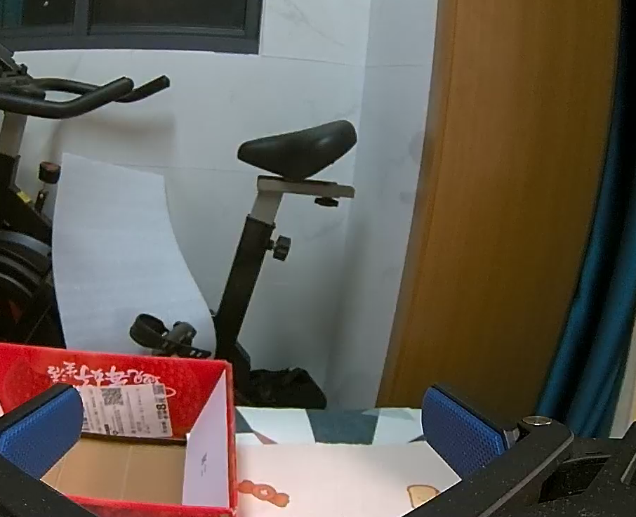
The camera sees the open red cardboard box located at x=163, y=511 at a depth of 14.0 inches.
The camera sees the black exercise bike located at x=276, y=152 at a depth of 39.6 inches.
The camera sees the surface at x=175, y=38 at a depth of 50.1 inches.
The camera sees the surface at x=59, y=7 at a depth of 49.0 inches.
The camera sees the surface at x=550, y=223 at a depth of 31.9 inches.
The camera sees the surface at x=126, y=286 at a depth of 42.4 inches.
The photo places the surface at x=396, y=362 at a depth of 34.1 inches.
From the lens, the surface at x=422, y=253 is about 31.6 inches away.
